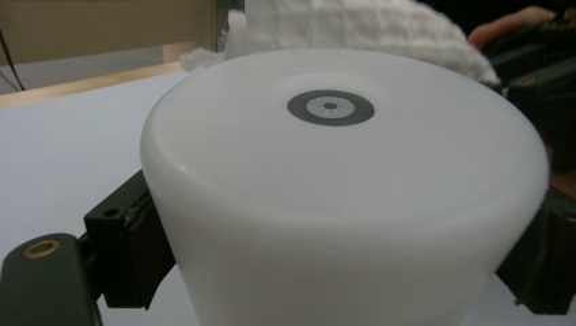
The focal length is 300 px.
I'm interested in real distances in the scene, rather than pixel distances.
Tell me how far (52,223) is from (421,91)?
0.772 ft

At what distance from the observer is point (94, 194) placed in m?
0.221

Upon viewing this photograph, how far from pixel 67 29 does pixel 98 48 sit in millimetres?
144

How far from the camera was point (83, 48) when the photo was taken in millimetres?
1333

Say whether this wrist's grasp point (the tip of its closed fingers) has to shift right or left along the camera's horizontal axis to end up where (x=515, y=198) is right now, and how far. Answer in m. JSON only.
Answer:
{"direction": "right", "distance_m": 0.029}

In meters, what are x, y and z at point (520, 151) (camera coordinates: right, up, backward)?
(0.045, 0.002, -0.056)

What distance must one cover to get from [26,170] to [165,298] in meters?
0.170

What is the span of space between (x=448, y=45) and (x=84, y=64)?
1.930 meters

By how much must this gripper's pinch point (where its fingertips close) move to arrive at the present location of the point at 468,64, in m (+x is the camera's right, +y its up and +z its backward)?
(0.064, 0.042, -0.008)

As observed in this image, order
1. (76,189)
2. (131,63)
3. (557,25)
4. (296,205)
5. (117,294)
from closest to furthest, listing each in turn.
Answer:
(296,205) < (117,294) < (557,25) < (76,189) < (131,63)

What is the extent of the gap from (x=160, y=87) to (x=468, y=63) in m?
0.359

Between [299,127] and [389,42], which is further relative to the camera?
[389,42]

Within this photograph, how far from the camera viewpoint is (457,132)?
60mm

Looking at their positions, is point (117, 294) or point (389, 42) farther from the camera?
point (389, 42)

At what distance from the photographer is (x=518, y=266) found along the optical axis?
0.234 feet

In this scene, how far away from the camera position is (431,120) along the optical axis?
0.064 m

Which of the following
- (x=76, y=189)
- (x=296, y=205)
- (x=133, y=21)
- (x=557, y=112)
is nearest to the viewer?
(x=296, y=205)

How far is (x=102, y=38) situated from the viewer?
4.517 ft

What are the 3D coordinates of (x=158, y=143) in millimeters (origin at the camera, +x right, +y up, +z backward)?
(-26, 4, -60)

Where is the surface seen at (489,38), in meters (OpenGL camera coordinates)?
(0.108, 0.066, -0.156)

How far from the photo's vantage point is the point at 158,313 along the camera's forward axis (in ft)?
0.518

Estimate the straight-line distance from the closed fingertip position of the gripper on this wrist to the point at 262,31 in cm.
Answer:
6.8

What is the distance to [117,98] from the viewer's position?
346 mm

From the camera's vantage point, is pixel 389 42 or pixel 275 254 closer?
pixel 275 254

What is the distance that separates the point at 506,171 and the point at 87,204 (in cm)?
24.6

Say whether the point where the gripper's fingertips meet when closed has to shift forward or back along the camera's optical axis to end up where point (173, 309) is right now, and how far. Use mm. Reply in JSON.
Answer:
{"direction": "forward", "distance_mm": 49}

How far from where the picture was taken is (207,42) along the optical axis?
71.88 inches
